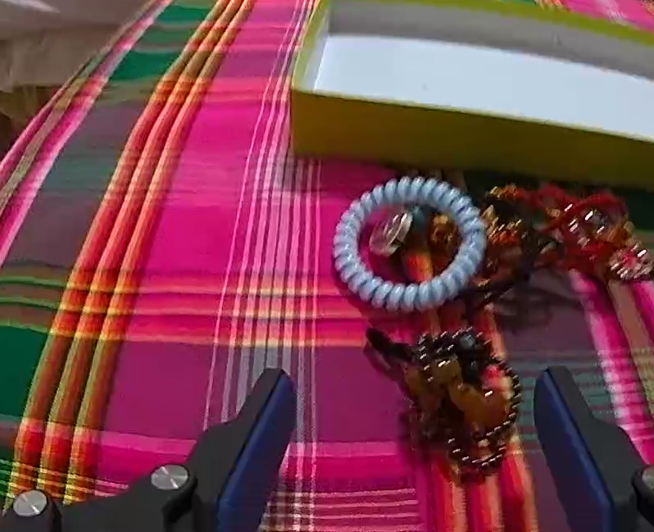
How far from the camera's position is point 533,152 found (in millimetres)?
204

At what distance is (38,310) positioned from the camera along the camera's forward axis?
168mm

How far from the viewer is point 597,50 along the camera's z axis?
296 millimetres

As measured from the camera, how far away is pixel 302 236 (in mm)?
194

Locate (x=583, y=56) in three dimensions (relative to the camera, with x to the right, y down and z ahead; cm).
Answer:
(17.7, -14.9, 30.0)

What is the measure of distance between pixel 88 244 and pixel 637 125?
299 mm

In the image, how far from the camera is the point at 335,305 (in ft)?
0.571

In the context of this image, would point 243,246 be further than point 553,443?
Yes

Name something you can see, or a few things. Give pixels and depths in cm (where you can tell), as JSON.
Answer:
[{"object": "beaded bracelet", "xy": [461, 397]}, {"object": "plaid blanket", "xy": [158, 258], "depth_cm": 18.6}]

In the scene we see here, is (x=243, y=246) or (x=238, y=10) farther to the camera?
(x=238, y=10)

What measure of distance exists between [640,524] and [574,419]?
2.8cm

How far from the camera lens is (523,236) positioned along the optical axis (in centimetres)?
17.2

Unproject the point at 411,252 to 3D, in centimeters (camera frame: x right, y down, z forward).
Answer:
(3.2, -0.5, 18.8)

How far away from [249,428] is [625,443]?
0.236 feet

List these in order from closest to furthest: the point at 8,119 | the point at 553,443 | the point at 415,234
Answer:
1. the point at 553,443
2. the point at 415,234
3. the point at 8,119

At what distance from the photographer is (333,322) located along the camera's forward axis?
17.0 cm

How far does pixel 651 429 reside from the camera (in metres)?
0.138

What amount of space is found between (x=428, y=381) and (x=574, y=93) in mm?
229
